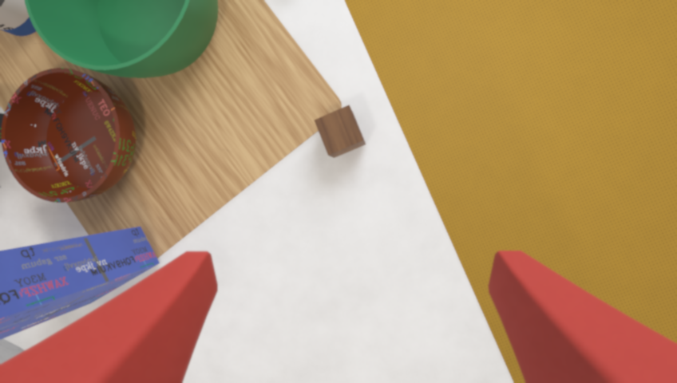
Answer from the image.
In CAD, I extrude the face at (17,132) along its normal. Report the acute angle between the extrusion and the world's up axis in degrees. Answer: 83
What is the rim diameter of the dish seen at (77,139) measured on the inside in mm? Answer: 106
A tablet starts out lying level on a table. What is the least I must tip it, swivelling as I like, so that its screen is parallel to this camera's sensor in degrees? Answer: 8
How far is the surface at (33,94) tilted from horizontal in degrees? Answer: 83
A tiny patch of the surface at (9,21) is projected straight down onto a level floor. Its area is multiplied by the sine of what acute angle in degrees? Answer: 0
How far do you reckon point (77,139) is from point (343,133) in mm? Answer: 254
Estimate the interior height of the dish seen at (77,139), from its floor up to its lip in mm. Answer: 31
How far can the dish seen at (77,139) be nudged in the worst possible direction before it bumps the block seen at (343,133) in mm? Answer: 161
